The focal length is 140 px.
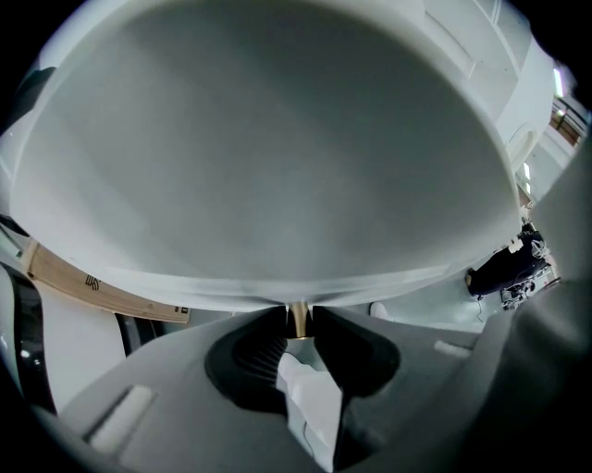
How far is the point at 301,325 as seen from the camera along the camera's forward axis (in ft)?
0.306
